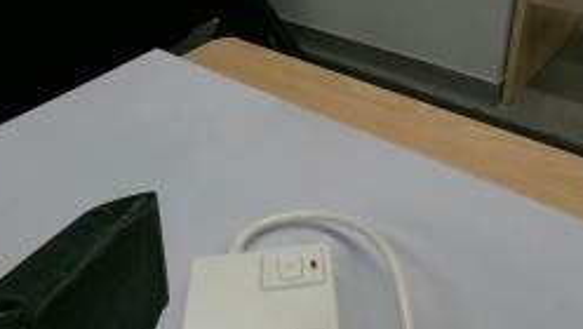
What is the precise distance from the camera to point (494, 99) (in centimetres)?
149.8

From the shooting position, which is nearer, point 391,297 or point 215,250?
point 391,297

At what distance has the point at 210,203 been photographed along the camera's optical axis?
15.32 inches

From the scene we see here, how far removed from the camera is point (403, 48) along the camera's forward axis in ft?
5.293

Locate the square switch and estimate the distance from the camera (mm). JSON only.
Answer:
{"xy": [287, 269], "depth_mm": 296}

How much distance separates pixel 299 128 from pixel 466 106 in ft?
3.858

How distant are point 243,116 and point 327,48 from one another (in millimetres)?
1394

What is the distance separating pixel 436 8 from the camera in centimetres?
146.5

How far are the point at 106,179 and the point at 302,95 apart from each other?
209 millimetres

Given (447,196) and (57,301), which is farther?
(447,196)

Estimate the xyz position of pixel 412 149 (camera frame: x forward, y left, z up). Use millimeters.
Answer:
(444, -108, 14)

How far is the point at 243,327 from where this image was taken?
273 mm

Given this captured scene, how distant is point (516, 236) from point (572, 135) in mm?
1216

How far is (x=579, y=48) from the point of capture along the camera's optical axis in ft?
5.602

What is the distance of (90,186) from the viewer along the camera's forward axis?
0.423 m

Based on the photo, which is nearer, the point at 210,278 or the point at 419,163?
the point at 210,278

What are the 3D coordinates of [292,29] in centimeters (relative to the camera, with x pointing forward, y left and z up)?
(187.5, -0.8, 49.0)

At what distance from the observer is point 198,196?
397 millimetres
